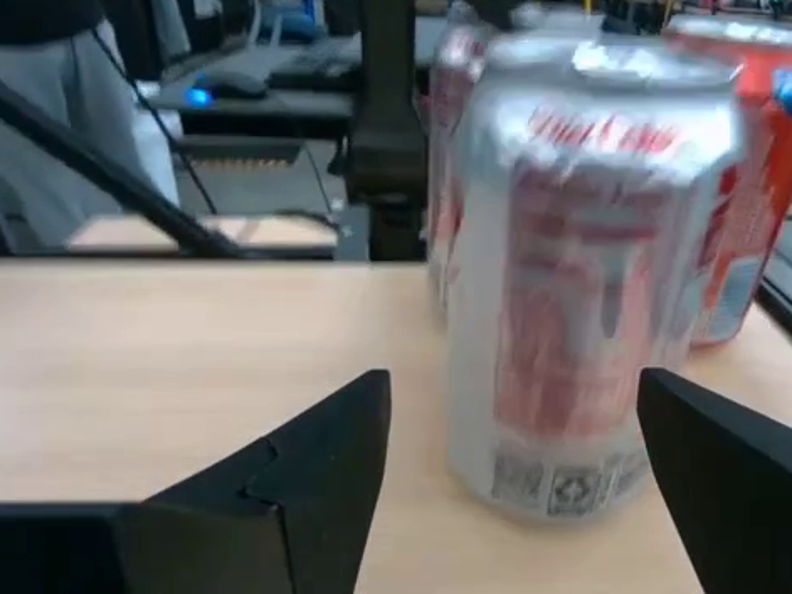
Figure out whether the orange-red can at (760, 157) lies left or right of the hand.
Right, judging by the image.
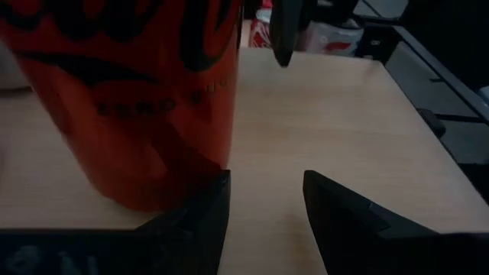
Figure out whether the can at (131, 99) lies left or right of the hand.
Left, judging by the image.
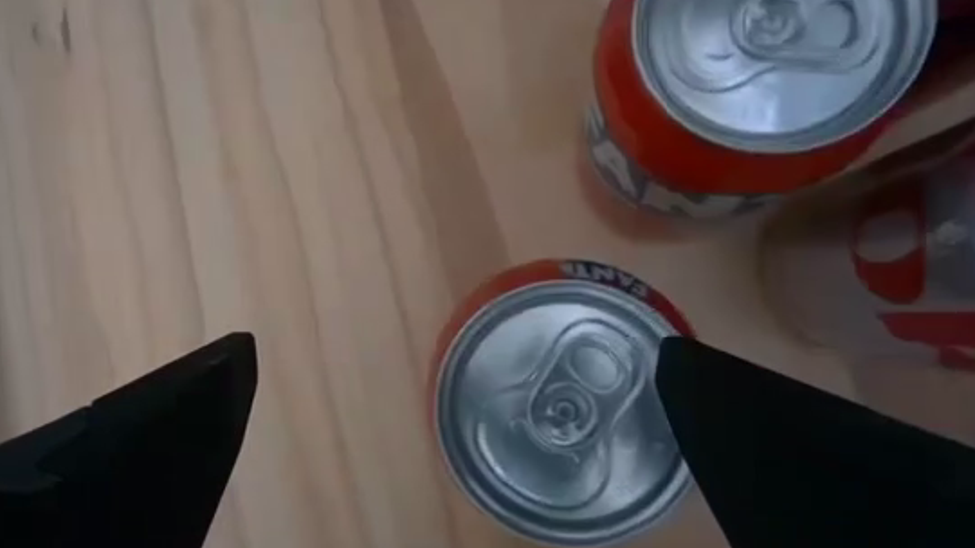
Figure out whether the orange Fanta can at (563, 406) lies left or right of the hand.
Right, judging by the image.
